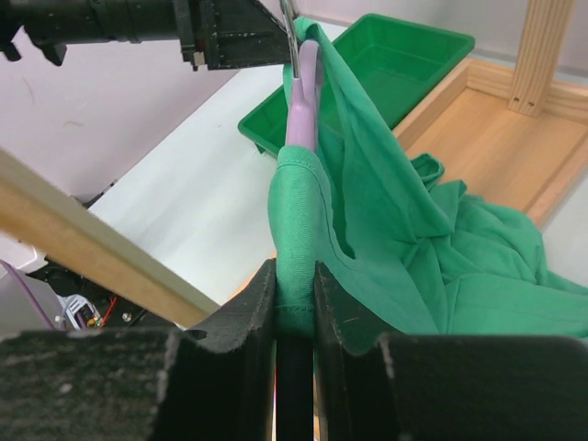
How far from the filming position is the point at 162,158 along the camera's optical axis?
786 millimetres

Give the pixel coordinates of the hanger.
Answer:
(305,102)

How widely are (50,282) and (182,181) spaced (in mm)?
300

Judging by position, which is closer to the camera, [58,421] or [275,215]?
[58,421]

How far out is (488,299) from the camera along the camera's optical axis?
36.5 centimetres

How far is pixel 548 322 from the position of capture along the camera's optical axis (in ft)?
1.14

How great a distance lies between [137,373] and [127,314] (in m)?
0.62

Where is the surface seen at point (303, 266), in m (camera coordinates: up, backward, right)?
(-0.015, -0.122, 0.002)

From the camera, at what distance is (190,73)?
2.871 ft

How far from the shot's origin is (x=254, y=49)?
293mm

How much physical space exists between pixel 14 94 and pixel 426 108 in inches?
29.07

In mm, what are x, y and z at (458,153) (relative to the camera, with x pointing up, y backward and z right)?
(106, -553, 249)

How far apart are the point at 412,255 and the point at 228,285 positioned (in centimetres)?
28.6

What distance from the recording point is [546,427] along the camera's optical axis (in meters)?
0.03

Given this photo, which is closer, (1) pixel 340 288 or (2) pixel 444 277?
(1) pixel 340 288

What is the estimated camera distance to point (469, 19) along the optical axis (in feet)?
2.16

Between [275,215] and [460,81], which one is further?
[460,81]

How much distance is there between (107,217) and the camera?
2.427 feet
